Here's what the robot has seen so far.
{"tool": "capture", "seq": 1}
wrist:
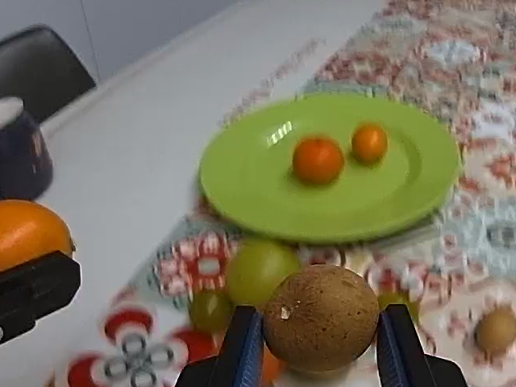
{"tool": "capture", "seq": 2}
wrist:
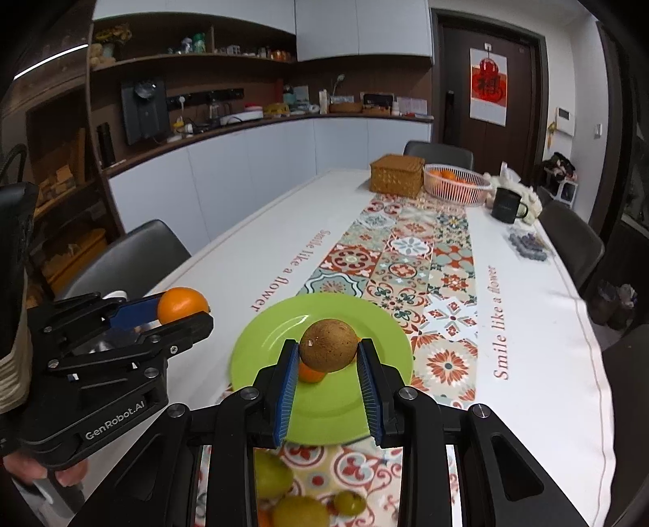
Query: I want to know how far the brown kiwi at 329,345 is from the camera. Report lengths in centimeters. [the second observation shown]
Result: 10
